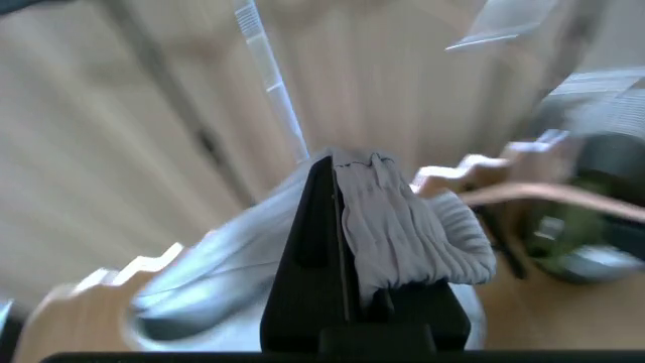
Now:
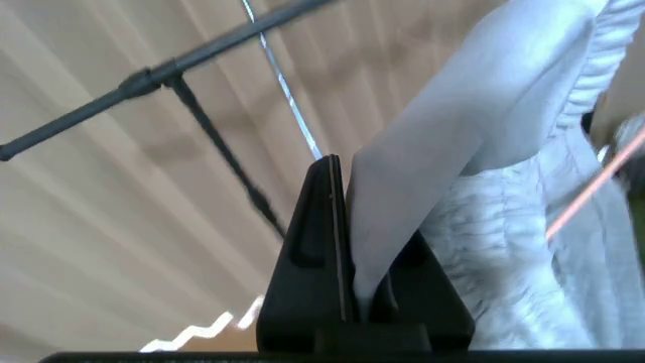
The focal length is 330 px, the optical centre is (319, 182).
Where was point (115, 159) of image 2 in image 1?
[44, 80]
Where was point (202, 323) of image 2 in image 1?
[151, 253]
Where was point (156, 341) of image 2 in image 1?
[101, 270]
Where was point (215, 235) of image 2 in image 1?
[164, 173]
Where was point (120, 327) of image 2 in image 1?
[64, 257]
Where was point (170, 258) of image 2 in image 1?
[116, 193]
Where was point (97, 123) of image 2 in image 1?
[15, 33]
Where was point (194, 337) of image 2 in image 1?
[144, 270]
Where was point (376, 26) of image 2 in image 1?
out of view
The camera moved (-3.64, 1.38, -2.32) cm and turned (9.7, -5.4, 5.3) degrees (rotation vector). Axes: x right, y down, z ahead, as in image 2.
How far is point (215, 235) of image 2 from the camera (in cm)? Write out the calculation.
Same point in image 1: (164, 173)
Lens distortion: small
With the camera's turn undone = (164, 173) rotated by (-9.7, 5.4, -5.3) degrees = (201, 241)
Shift in x = 201 - 215 = -14 px
Pixels from centre = 201 - 319 = -118 px
Depth = (focal length * move right - pixels from centre * move ahead) / shift = (330 * (-3.64) - (-118) * (-2.32)) / (-14) = (-1201.2 - 273.76) / (-14) = -1474.96 / (-14) = 105.4 cm
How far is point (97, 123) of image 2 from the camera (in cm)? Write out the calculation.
Same point in image 1: (15, 33)
Lens distortion: small
With the camera's turn undone = (15, 33) rotated by (-9.7, 5.4, -5.3) degrees = (73, 128)
Shift in x = 73 - 97 = -24 px
Pixels from centre = 73 - 319 = -246 px
Depth = (focal length * move right - pixels from centre * move ahead) / shift = (330 * (-3.64) - (-246) * (-2.32)) / (-24) = (-1201.2 - 570.72) / (-24) = -1771.92 / (-24) = 73.8 cm
